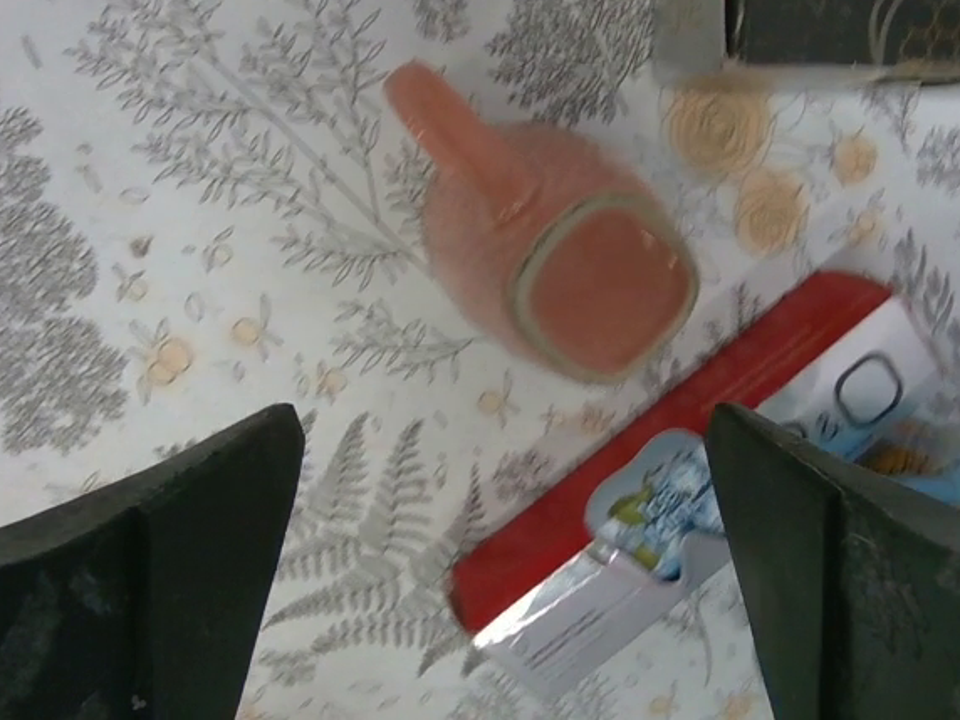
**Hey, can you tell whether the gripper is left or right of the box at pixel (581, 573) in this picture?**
left

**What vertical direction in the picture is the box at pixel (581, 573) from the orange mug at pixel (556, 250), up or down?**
down

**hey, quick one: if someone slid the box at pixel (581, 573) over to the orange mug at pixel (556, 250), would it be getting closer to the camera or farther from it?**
closer

